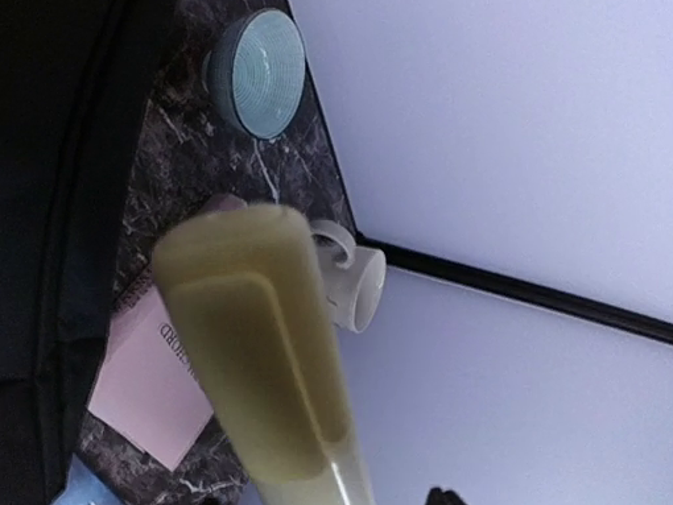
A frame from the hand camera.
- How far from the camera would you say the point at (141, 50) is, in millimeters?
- Approximately 220 millimeters.
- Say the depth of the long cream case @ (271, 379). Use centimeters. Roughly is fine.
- Approximately 6 centimeters.
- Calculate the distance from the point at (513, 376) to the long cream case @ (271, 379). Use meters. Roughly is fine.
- Approximately 0.77 meters.
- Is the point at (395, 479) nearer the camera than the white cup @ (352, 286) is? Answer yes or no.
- No.
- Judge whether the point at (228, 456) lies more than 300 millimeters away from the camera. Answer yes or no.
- Yes.
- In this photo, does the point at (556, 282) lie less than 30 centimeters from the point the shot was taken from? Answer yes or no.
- No.
